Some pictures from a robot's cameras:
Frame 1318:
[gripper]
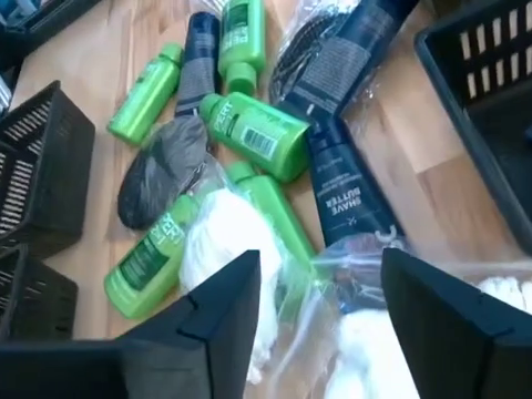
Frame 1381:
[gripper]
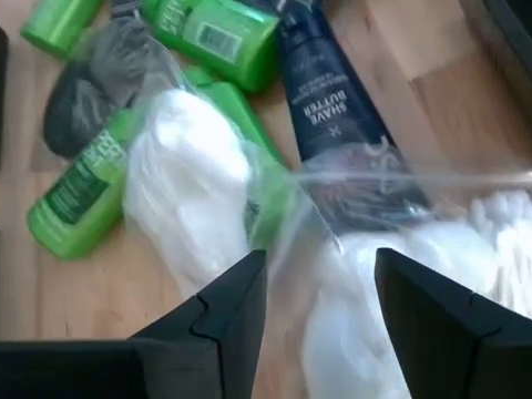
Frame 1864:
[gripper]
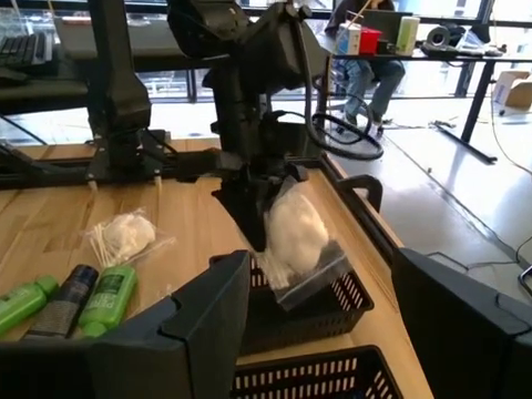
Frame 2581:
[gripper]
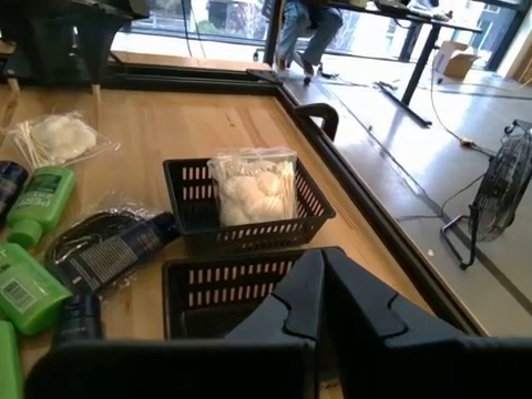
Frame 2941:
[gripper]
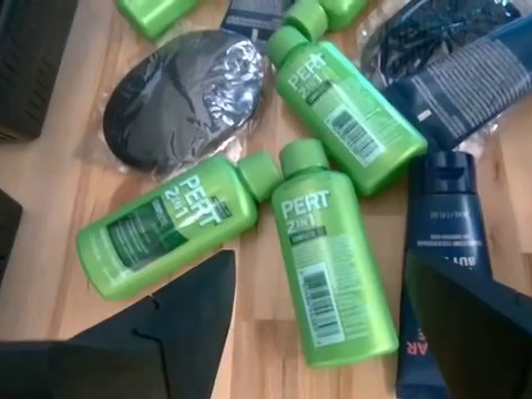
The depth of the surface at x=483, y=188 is 17 centimeters.
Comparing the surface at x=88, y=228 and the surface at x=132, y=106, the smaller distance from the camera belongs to the surface at x=88, y=228.
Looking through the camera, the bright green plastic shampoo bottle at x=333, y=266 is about 15 centimeters away.
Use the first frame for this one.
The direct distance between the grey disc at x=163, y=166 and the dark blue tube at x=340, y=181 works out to 15 centimeters.
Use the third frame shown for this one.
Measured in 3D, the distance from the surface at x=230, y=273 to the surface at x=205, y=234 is 45 centimeters.
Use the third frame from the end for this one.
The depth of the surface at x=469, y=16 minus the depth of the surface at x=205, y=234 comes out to 289 centimeters.
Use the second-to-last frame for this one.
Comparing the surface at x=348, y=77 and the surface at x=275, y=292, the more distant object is the surface at x=348, y=77.
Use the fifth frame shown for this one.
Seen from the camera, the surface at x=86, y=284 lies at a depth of 19 centimeters.
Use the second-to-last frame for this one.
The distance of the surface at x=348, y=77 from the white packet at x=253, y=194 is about 339 centimeters.
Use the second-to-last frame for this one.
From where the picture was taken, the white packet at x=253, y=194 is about 36 centimeters away.
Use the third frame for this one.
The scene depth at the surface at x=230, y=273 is 9 centimeters.
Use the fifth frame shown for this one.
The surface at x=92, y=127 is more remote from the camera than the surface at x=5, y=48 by 3 centimeters.
